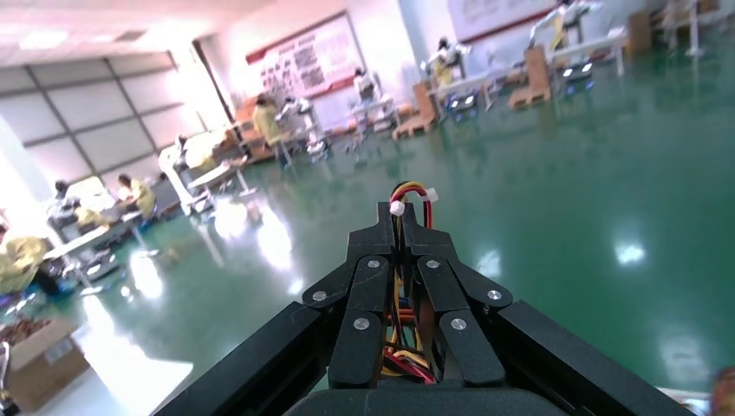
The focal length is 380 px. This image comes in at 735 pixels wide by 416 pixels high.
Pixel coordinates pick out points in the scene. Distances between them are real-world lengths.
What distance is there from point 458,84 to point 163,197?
5.815m

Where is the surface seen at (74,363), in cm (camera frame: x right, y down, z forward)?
(-134.0, 68.8, 169.4)

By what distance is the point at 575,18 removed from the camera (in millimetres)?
6341

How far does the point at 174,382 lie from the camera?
1.429m

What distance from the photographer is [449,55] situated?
6.755 metres

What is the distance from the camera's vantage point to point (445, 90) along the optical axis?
6884 mm

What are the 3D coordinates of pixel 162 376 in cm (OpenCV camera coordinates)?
(-83.2, 65.8, 149.4)

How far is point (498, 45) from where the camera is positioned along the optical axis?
6.733 metres

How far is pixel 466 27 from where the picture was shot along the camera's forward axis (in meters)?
6.856

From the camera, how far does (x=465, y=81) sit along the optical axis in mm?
6796

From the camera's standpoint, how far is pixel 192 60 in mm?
8257

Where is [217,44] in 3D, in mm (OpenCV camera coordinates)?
(-3317, -3599, 8087)

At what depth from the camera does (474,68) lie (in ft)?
22.719
